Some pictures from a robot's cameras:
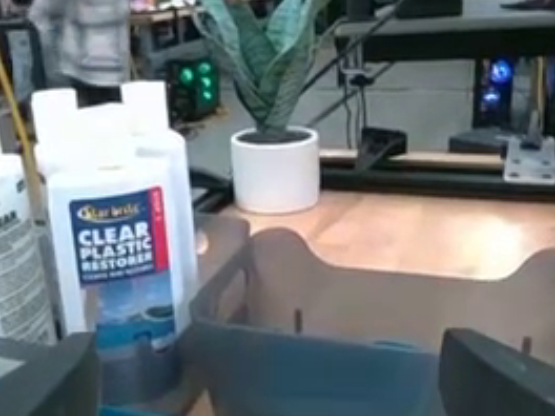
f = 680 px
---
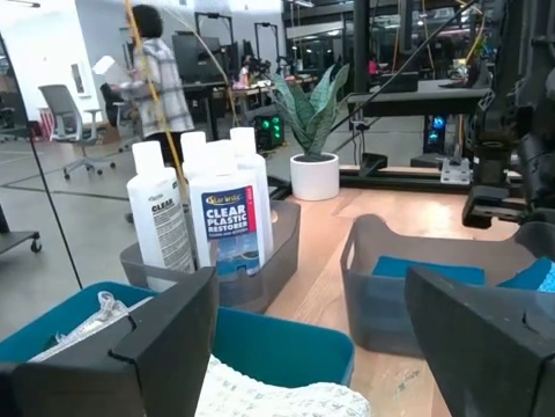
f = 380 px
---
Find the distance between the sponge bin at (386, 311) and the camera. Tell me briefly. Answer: Maybe 310 mm.
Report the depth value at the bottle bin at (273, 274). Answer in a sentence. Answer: The depth is 402 mm.
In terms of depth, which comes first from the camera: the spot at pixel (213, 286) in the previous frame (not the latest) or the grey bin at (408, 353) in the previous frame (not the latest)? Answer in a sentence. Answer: The grey bin at (408, 353) in the previous frame (not the latest) is the nearer one.
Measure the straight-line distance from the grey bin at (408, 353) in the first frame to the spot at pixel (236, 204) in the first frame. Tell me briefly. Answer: Somewhere around 464 mm.
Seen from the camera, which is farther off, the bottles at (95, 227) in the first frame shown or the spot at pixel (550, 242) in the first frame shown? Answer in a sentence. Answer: My answer is the spot at pixel (550, 242) in the first frame shown.
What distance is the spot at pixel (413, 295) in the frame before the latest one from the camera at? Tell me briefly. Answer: 438 mm, roughly.
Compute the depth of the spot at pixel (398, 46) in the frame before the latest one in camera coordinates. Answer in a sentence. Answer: It's 1166 mm away.
